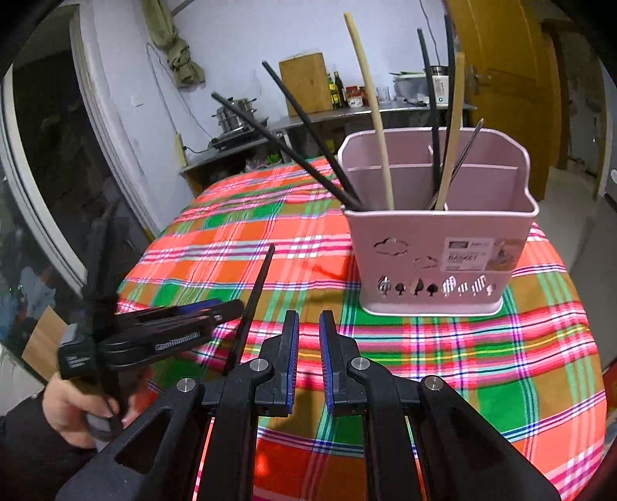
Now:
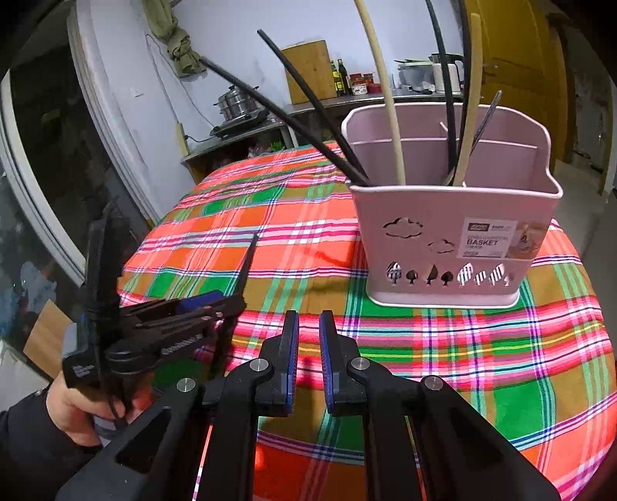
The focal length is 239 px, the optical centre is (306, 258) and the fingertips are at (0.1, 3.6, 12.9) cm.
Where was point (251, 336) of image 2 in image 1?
[255, 343]
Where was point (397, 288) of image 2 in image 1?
[388, 299]
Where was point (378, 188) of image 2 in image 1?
[368, 213]
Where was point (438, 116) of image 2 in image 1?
[425, 141]
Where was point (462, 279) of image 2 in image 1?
[446, 290]
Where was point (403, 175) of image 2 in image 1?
[391, 199]
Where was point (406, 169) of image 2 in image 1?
[394, 193]
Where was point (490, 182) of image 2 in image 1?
[471, 203]
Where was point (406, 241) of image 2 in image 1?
[394, 258]
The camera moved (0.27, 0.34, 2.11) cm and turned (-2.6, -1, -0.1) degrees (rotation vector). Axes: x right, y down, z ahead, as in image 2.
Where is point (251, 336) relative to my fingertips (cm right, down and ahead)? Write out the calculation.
Match in image 1: (255, 343)
Lens distortion: small
Corrected for the turn = (255, 343) rotated by (2.6, 1, 0.1) degrees = (260, 331)
Disparity in x = 260 - 251 = 9 px, too small to triangulate
Depth by eye ≈ 20.6 cm
Right of the camera ≈ -5.0 cm
Down from the camera ≈ 7.1 cm
From the fingertips = (right, down, depth) - fingertips = (-5.0, 7.1, 20.6) - (0.1, 3.6, 12.9) = (-5.1, 3.5, 7.7) cm
Between the fingers? no
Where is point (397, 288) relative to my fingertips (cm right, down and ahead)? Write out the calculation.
Match in image 1: (388, 299)
Lens distortion: small
Corrected for the turn = (388, 299) rotated by (2.6, 1, 0.1) degrees = (392, 288)
Disparity in x = 392 - 397 = -5 px, too small to triangulate
Depth by eye ≈ 17.8 cm
Right of the camera ≈ 7.3 cm
Down from the camera ≈ 2.4 cm
From the fingertips = (right, down, depth) - fingertips = (7.3, 2.4, 17.8) - (0.1, 3.6, 12.9) = (7.2, -1.2, 4.9) cm
Between the fingers? no
